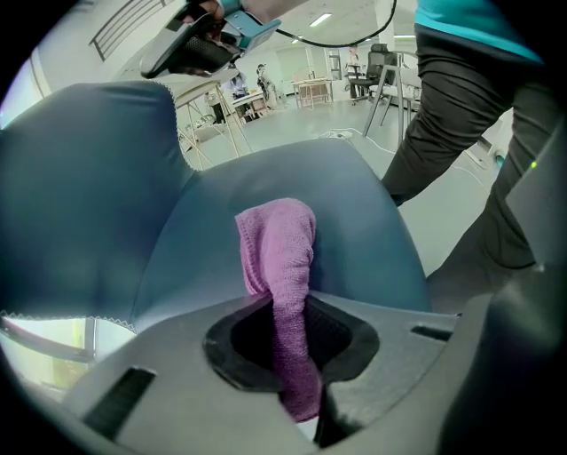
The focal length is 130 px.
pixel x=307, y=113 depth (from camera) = 165 cm
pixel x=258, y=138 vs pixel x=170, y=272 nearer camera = pixel x=170, y=272
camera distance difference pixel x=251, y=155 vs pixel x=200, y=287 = 13 cm
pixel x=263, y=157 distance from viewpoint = 25 cm
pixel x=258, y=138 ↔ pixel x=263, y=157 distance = 155 cm
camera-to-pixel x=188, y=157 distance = 193 cm
